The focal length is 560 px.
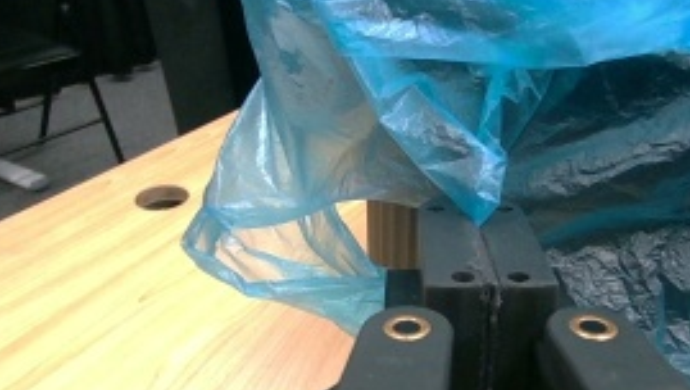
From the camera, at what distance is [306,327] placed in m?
0.415

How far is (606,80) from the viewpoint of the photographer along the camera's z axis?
4.15 inches

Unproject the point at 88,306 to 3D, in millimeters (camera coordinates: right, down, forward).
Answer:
(-187, 83, 434)

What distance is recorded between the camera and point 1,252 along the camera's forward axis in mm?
493

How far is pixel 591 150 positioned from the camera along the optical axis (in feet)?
0.359

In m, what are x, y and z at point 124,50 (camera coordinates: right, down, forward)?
(-0.962, -0.637, 2.670)

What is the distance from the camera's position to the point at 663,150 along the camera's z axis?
10.2 cm

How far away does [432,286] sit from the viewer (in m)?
0.082

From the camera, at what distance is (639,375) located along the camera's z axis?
0.060 m

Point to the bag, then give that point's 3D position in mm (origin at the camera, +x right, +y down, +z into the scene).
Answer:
(650, 80), at (59, -22, 101)

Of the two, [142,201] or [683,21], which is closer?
[683,21]

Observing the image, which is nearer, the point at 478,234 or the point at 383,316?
the point at 383,316

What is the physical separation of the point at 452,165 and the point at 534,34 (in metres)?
0.029

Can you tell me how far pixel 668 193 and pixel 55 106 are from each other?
2589 mm

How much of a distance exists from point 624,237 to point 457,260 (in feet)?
0.172

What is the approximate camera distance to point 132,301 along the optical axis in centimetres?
44.0

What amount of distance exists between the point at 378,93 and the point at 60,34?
1.944m

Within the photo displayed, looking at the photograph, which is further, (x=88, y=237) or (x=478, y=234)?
(x=88, y=237)
